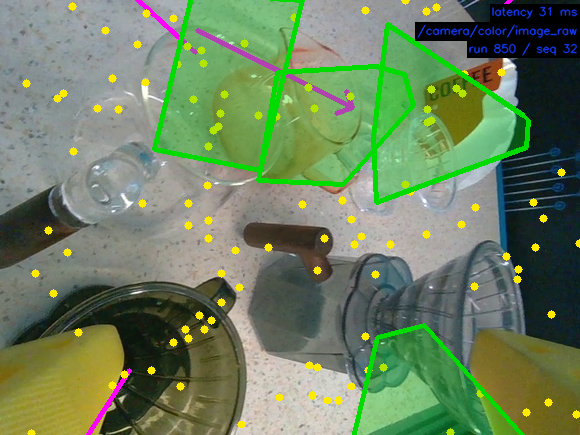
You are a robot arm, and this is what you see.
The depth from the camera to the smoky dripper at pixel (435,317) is 7.0 in.
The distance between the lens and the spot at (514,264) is 28.7 in.
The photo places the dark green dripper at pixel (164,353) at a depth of 8.2 in.
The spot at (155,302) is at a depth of 6.8 in.
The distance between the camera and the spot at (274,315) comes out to 10.7 in.
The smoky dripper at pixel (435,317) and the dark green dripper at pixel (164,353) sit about 6.1 in from each other.
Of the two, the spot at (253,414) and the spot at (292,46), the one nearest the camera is the spot at (292,46).
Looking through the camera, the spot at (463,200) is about 23.5 in away.
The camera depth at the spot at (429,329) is 7.1 in.
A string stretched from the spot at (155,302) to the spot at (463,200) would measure 22.1 in.
